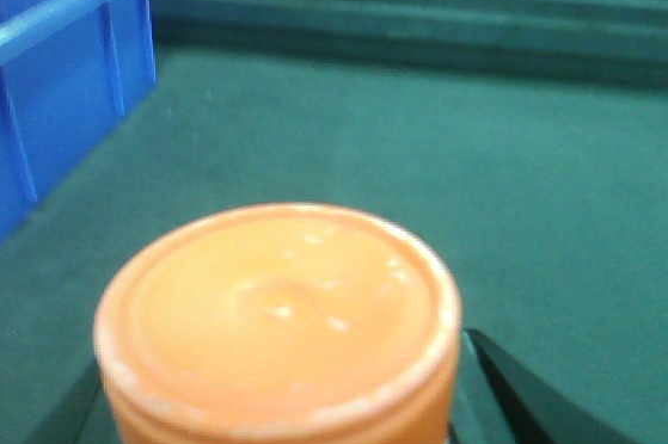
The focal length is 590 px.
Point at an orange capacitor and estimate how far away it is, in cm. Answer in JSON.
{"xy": [280, 326], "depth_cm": 7.8}
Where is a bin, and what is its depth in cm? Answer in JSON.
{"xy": [0, 100], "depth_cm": 48.5}
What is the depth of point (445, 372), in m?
0.073
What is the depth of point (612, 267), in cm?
51.3
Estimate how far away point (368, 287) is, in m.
0.083
